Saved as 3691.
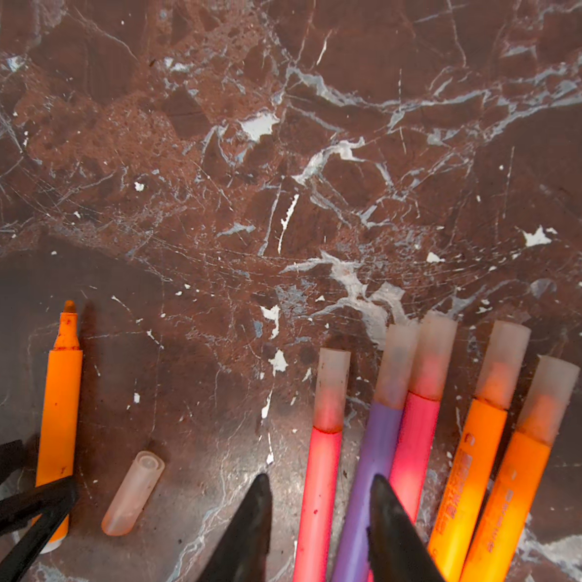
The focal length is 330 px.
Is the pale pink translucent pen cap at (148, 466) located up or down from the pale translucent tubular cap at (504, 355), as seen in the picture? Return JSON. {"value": "down"}
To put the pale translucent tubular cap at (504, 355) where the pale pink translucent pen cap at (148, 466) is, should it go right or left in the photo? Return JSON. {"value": "left"}
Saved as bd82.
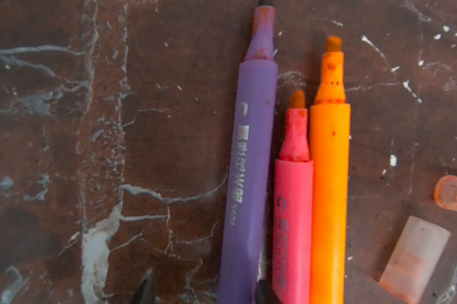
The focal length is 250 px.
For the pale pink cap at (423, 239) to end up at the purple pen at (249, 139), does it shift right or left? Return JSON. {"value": "left"}
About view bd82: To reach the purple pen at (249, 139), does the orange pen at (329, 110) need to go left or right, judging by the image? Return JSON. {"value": "left"}
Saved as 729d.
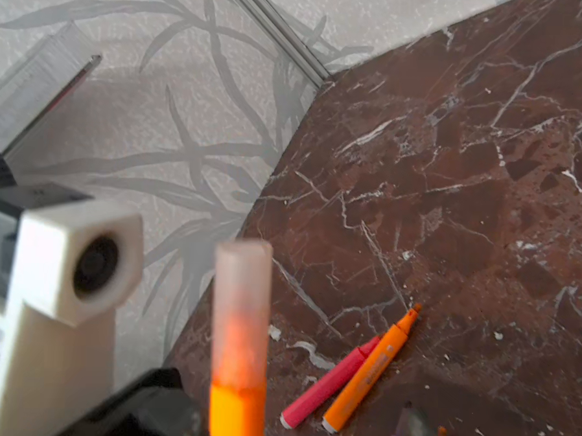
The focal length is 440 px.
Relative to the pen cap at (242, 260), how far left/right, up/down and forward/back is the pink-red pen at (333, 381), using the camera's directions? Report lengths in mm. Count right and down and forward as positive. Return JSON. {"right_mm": 45, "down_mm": 149, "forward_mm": 279}
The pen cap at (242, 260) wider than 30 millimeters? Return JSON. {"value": false}
